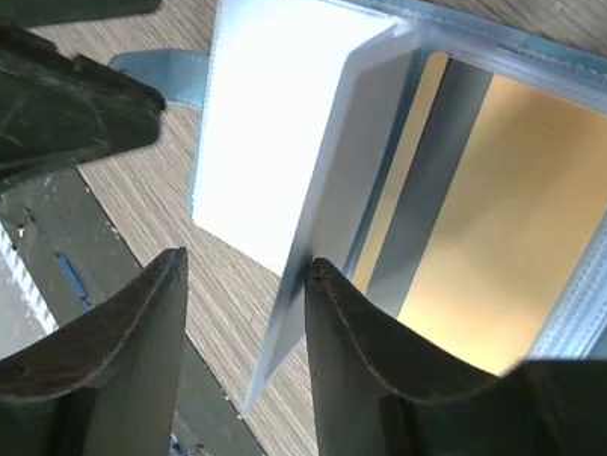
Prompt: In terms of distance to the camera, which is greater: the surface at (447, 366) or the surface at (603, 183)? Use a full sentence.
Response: Of the surface at (447, 366) and the surface at (603, 183), the more remote from the camera is the surface at (603, 183).

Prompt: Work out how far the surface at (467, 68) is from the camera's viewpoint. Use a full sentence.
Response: From the viewpoint of this photo, the surface at (467, 68) is 14.9 cm away.

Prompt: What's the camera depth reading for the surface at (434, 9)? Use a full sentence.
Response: From the lens, the surface at (434, 9) is about 16.0 cm away.

